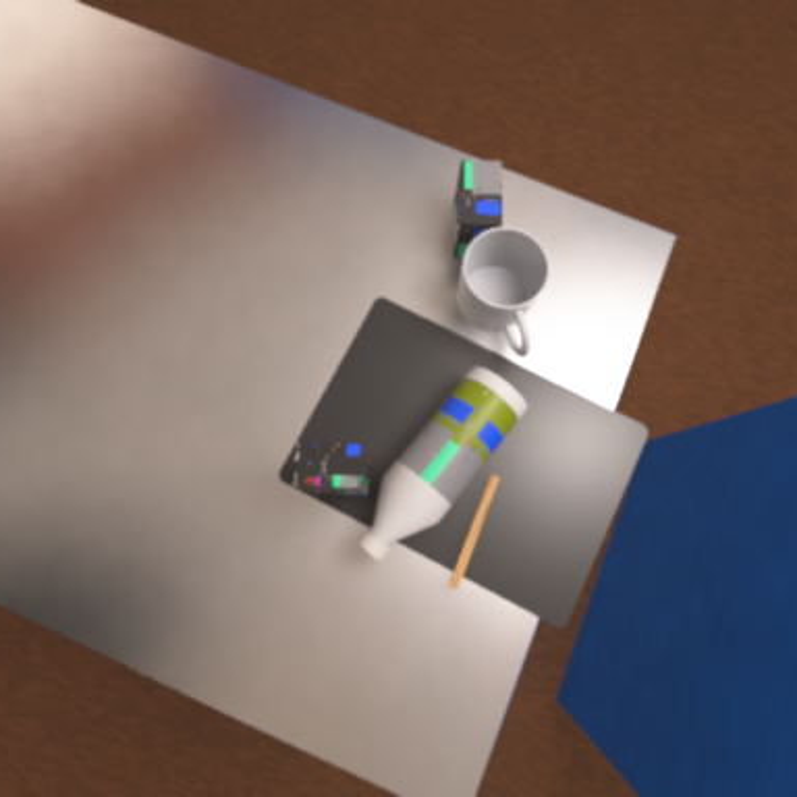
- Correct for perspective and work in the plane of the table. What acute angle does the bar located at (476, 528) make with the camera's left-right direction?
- 67 deg.
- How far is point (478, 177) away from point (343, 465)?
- 0.334 metres.
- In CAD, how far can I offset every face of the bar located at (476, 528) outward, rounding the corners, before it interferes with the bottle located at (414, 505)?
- 0.022 metres.
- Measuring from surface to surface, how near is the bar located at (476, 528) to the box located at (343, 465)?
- 0.112 metres.
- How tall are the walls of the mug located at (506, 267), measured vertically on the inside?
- 0.080 metres.
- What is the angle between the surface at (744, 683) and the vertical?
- 0 deg.
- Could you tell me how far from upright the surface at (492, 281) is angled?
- 90 deg.
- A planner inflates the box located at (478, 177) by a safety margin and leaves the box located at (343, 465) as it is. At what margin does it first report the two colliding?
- 0.250 metres.
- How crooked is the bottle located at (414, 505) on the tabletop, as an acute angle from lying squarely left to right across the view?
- 51 deg.
